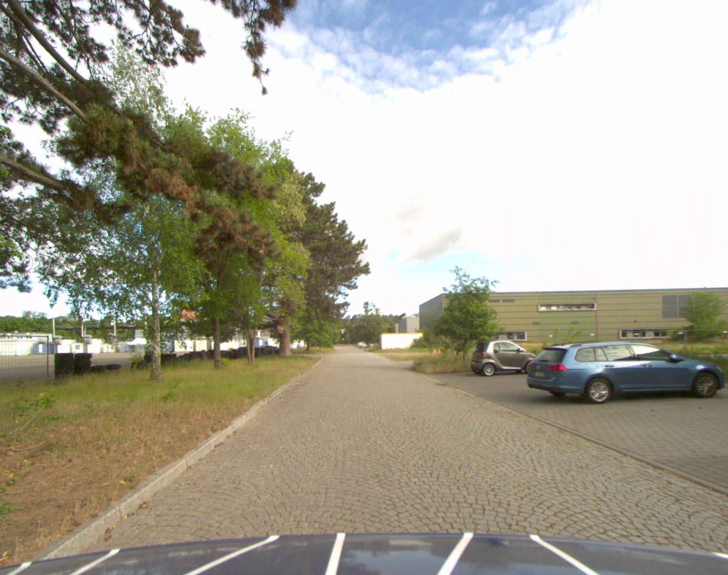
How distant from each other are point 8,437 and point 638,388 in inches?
487

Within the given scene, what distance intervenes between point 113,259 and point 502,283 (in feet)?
57.3

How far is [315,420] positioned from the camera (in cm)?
784

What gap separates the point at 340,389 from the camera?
13.2 meters

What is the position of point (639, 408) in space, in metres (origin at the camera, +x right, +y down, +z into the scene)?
(6.54, 2.90, 9.02)

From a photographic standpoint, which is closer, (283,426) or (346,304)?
(283,426)

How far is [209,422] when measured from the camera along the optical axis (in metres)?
6.85

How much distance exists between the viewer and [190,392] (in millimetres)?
8334

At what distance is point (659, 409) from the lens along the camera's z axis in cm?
871

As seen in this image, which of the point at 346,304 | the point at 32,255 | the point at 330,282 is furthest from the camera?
the point at 346,304

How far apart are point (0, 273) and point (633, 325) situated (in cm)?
8903

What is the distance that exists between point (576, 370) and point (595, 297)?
75597 mm

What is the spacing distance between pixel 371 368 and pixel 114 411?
659 inches

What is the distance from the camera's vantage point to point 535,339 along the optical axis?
72.6m

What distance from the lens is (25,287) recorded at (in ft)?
31.1

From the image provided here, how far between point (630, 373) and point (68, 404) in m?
13.2

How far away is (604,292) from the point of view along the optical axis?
74419 millimetres

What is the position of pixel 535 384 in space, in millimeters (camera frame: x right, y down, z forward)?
(4487, 2569, 9847)

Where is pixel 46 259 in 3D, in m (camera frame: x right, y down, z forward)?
(-7.52, -0.66, 8.72)

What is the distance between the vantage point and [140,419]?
6518 mm

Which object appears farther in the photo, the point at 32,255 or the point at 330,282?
the point at 330,282

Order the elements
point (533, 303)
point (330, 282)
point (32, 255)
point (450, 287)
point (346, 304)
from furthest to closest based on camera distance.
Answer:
point (533, 303) → point (346, 304) → point (330, 282) → point (450, 287) → point (32, 255)

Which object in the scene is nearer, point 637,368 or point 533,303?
point 637,368
